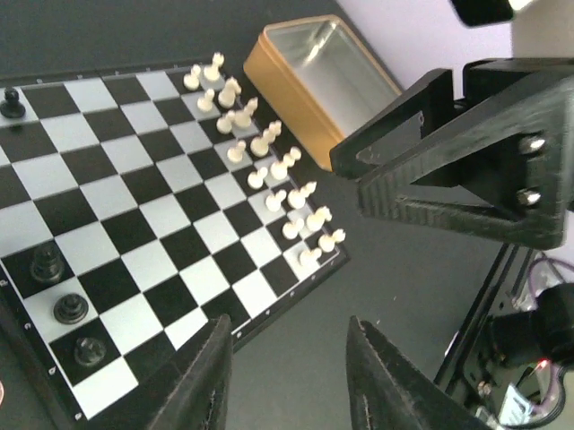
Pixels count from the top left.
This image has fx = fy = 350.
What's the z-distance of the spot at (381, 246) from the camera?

Around 17.3 inches.

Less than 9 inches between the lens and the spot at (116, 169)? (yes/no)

No.

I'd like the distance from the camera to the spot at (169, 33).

Around 15.9 inches.

